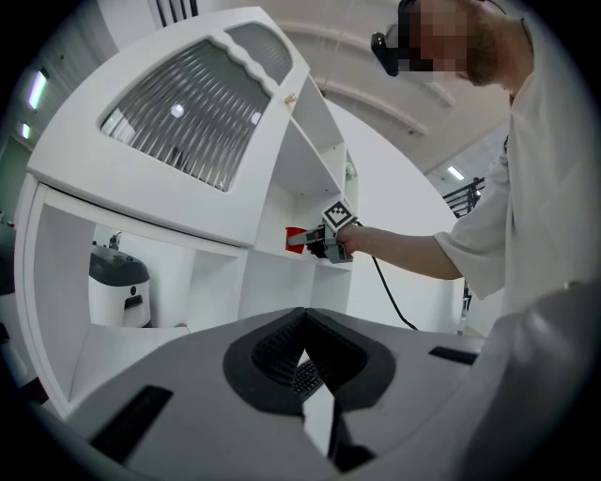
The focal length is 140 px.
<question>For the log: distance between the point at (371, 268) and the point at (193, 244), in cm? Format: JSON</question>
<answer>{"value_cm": 99.6}</answer>
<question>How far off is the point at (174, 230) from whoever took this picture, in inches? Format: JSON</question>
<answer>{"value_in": 5.2}</answer>
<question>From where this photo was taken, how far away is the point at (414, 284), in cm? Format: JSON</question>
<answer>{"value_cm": 102.3}</answer>
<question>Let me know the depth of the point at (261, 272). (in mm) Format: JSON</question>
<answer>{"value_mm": 648}</answer>
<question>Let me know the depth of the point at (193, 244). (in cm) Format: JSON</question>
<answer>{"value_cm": 15.3}</answer>
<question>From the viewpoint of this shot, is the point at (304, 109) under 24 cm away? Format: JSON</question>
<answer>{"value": false}</answer>
